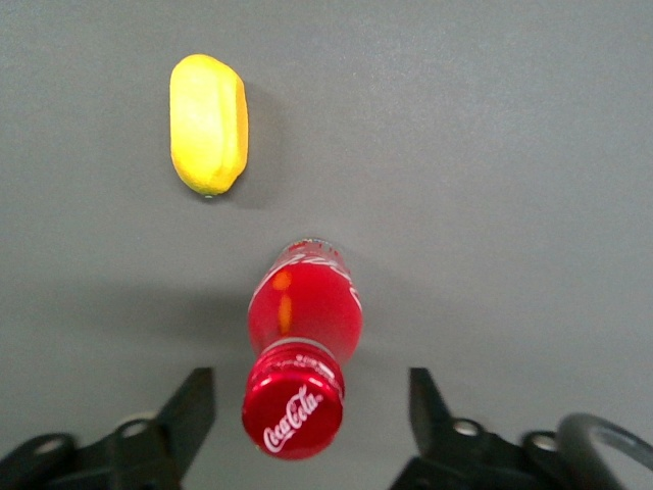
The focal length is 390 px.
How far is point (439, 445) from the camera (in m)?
0.093
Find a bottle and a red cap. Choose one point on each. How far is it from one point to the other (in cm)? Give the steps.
Bottle: pixel (304, 319), depth ≈ 13.5 cm
Red cap: pixel (296, 383), depth ≈ 9.2 cm
Gap in the image plane ≈ 0.7 cm
Depth gap = 13.5 − 9.2 = 4.3 cm
Distance = √(gap in the image plane² + depth gap²) = √(0.7² + 4.3²) = 4.4 cm
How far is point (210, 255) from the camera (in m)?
0.277
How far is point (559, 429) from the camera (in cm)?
30.9
